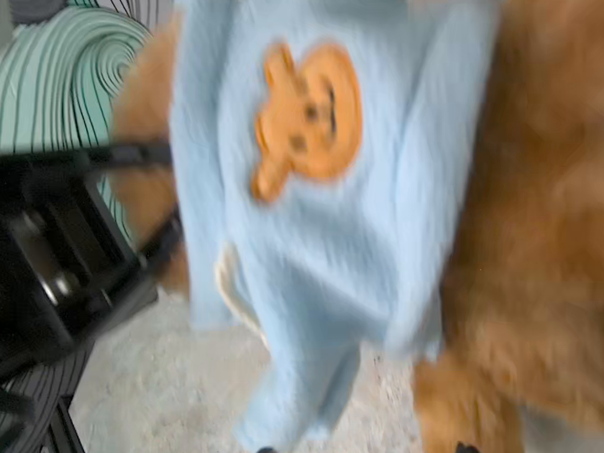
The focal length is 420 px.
Which would the camera see as farther away: point (x=36, y=140) or point (x=386, y=54)?
point (x=36, y=140)

Which would the camera see as farther away: the light-blue hoodie at (x=318, y=245) or point (x=215, y=427)?
point (x=215, y=427)

Which would the camera see as farther away: point (x=387, y=190) or point (x=171, y=96)?
point (x=171, y=96)

Which would the camera see as farther away: point (x=495, y=12) or point (x=106, y=179)?
point (x=106, y=179)

